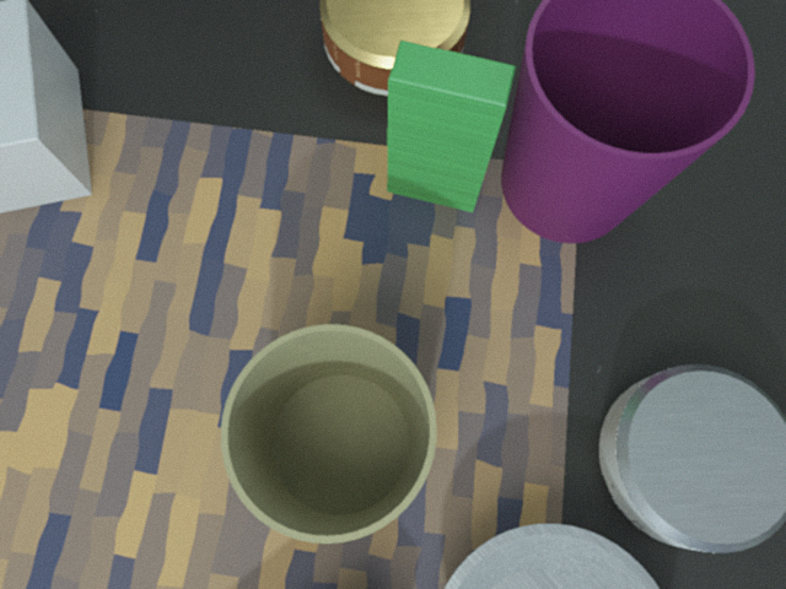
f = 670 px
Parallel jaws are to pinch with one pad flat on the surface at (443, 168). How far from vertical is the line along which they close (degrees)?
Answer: 90°
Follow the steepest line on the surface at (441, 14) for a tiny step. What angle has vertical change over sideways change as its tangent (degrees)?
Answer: 0°
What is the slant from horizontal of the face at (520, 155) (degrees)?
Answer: 85°
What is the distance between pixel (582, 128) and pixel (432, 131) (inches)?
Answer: 5 inches
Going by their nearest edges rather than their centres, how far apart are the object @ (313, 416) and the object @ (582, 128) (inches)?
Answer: 4 inches
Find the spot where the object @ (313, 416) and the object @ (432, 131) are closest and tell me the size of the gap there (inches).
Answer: 4 inches
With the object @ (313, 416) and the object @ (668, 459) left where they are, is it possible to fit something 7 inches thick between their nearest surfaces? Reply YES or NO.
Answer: NO
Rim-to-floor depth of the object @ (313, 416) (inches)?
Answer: 3 inches
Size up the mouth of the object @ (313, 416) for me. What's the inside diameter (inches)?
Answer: 3 inches
